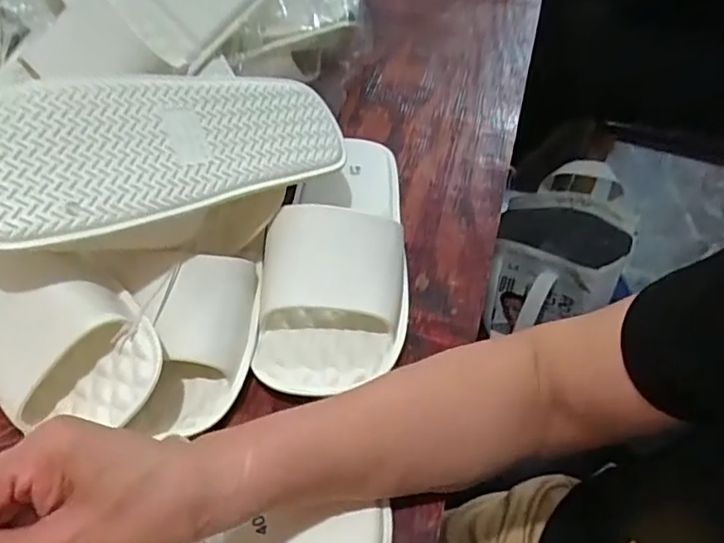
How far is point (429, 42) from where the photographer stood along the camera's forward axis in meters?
0.704

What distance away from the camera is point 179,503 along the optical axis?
251 millimetres

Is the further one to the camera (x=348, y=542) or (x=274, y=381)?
(x=274, y=381)

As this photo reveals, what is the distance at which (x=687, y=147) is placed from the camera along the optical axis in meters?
1.075

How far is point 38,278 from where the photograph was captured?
0.346m

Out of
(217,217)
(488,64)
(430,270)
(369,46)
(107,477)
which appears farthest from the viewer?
(488,64)

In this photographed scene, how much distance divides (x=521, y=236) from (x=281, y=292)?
2.022ft

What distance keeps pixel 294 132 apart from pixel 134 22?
188 millimetres

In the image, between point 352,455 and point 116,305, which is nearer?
point 352,455

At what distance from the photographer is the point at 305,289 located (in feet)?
1.403

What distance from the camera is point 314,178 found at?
1.394ft

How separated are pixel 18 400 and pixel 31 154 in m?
0.139

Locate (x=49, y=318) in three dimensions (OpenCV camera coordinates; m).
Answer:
(-0.176, 0.026, 0.333)

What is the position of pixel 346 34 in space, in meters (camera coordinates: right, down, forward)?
(-0.014, -0.205, 0.522)

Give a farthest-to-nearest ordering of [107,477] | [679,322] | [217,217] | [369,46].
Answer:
[369,46], [217,217], [679,322], [107,477]

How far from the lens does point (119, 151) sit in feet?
1.133

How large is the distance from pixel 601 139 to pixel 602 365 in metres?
0.851

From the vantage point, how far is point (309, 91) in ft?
1.457

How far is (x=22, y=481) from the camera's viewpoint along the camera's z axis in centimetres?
23.0

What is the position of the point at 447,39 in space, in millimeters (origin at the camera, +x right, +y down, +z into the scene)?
(98, -265, 694)

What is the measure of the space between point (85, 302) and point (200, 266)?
2.94 inches

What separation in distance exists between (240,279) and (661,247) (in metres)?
1.307

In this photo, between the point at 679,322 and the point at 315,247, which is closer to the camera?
the point at 679,322
